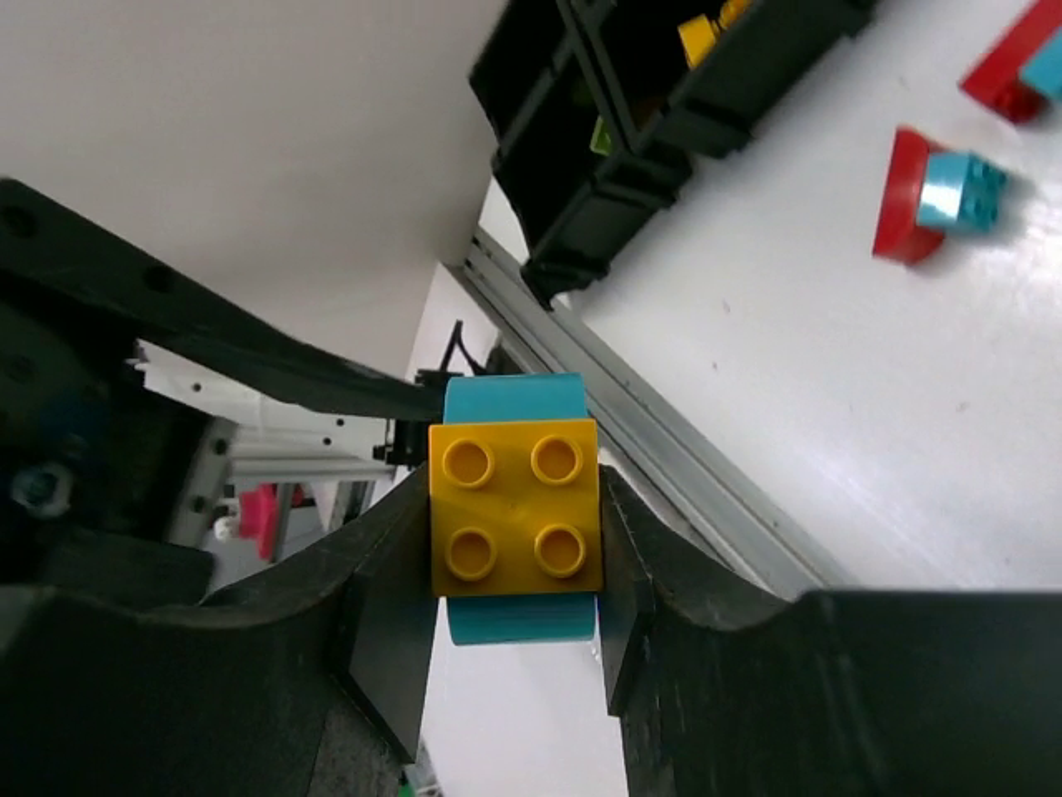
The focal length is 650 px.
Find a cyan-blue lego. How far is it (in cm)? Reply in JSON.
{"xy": [964, 183], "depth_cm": 29.0}
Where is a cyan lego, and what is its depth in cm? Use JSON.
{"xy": [1034, 78], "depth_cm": 26.8}
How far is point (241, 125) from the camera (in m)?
0.650
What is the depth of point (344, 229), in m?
0.751
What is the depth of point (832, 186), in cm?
37.9
